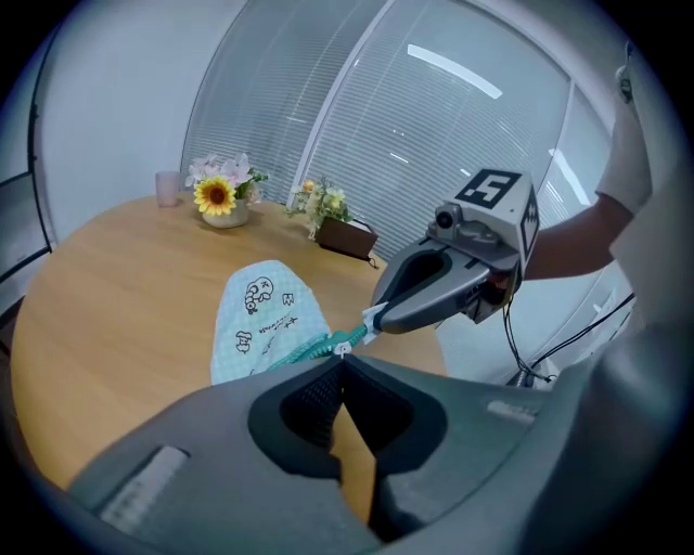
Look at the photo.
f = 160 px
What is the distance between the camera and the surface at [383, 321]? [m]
Roughly 0.125m.
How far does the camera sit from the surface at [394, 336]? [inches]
Roughly 13.0in.
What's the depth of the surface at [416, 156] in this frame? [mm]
Roughly 606mm.
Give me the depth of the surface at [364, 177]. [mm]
Roughly 699mm.
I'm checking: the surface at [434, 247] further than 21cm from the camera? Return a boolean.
False
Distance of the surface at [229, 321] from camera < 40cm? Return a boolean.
True
